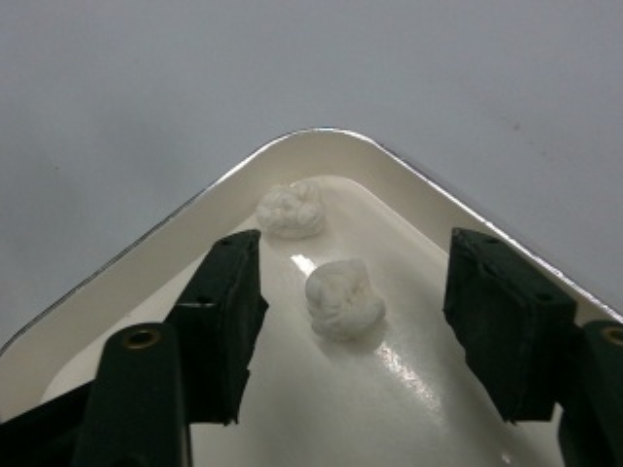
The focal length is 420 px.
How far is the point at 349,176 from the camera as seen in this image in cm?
15.1

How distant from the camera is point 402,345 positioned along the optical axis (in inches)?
4.77

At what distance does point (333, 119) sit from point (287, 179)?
3.8cm

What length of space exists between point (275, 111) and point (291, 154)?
4.1cm

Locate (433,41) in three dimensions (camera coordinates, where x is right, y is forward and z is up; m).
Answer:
(0.054, 0.186, 0.085)

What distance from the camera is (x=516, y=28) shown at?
0.180m

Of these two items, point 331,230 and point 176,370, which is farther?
point 331,230

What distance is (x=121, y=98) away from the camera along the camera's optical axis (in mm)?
210

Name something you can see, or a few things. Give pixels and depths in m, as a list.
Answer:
- marshmallow [345, 298]: 0.112 m

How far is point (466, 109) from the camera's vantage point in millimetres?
163

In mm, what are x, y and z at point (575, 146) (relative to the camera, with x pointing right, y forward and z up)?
(92, 145, 30)

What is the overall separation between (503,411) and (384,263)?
64 millimetres

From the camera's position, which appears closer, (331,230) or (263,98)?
(331,230)

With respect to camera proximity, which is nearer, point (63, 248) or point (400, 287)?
point (400, 287)

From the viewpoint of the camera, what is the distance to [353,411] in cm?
11.5

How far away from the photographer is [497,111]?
0.159 meters

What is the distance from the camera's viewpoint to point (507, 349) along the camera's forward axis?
0.073 metres

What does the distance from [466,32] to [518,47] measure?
0.079 feet
